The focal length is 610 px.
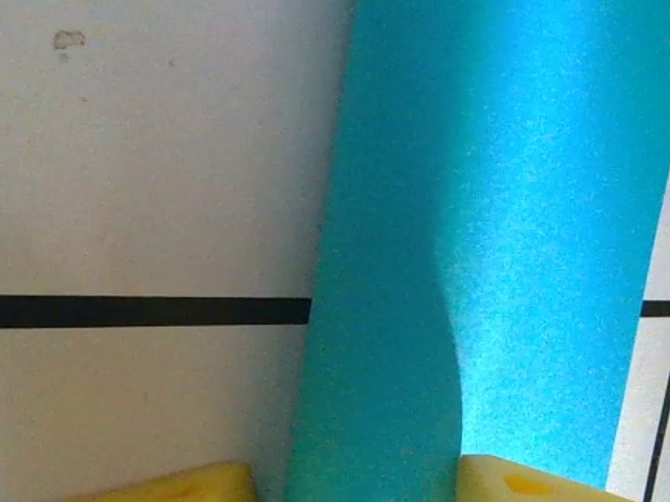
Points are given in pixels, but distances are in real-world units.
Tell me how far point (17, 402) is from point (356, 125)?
54 millimetres

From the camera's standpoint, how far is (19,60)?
63 mm

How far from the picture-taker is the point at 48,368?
0.230ft

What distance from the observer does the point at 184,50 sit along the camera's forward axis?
7.2 centimetres

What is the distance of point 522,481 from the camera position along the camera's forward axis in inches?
3.14

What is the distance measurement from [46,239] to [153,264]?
0.040 ft

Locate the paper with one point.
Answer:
(512,165)

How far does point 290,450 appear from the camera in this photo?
0.090 meters

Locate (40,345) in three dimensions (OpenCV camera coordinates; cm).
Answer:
(-3.4, 1.1, 6.9)

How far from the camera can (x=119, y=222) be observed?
71 millimetres

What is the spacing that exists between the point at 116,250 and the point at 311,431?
37 mm

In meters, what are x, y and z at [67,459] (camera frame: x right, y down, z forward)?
(-0.032, 0.025, 0.073)

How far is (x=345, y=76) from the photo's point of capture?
8.3 cm

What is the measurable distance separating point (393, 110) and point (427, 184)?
0.011 meters

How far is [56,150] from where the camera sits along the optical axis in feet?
0.218
